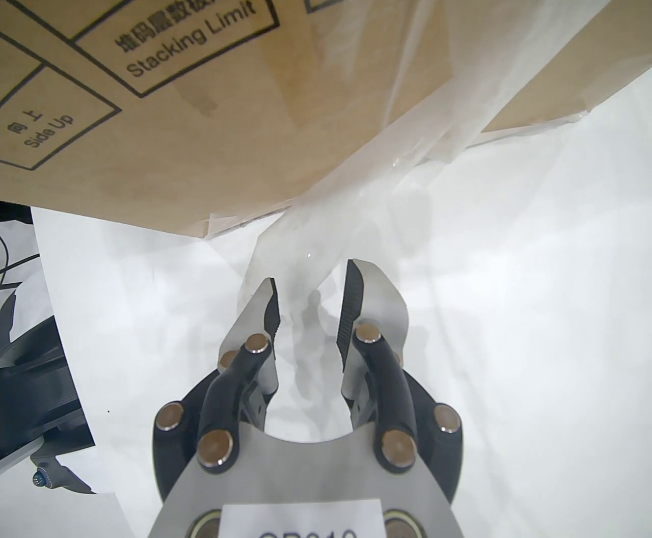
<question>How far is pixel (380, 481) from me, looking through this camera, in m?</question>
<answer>0.07 m.</answer>
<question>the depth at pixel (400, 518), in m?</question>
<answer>0.06 m.</answer>
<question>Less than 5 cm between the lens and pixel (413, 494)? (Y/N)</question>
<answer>N.</answer>
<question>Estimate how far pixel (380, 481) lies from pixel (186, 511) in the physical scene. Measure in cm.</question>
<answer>5 cm.</answer>
